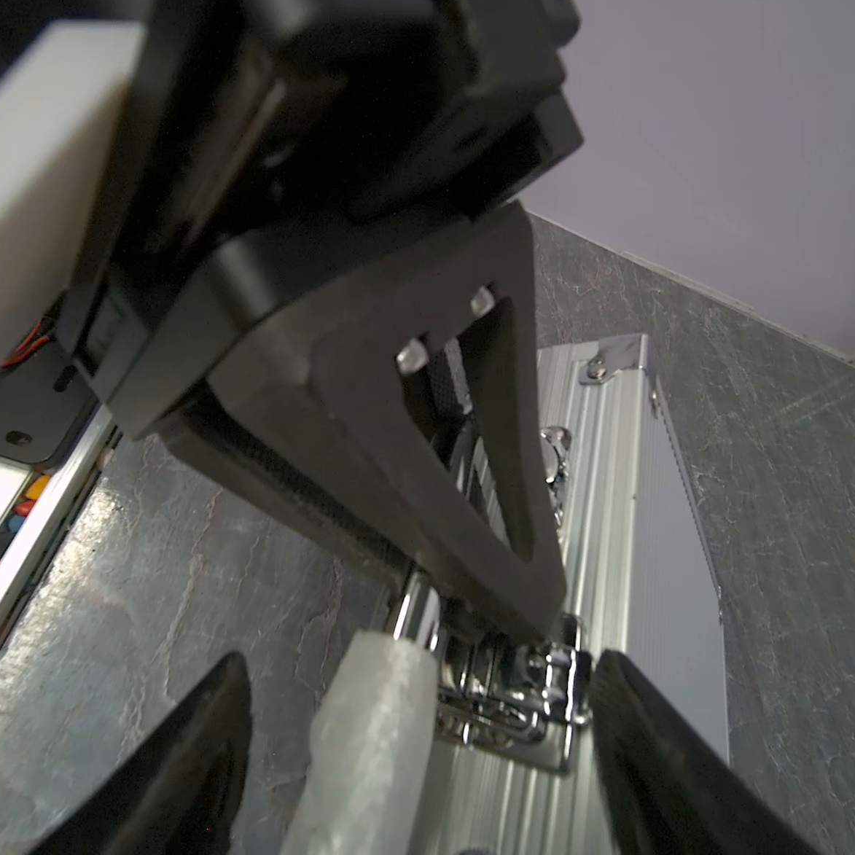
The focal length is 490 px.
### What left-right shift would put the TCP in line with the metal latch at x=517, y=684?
20 mm right

